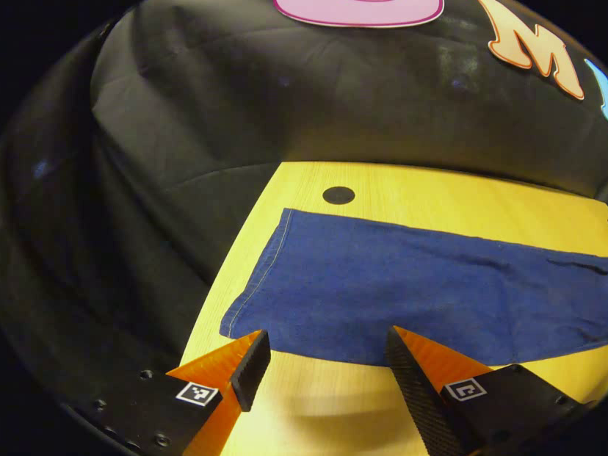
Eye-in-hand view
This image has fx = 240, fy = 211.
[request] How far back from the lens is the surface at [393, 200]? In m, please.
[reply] About 0.343 m
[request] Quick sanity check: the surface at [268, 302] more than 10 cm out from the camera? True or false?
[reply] True
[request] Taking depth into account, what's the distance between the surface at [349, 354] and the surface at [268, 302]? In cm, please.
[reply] About 9.7 cm
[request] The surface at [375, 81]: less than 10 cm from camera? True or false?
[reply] False
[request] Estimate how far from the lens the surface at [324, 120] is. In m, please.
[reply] About 0.390 m
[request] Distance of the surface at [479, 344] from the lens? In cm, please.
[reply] About 14.5 cm
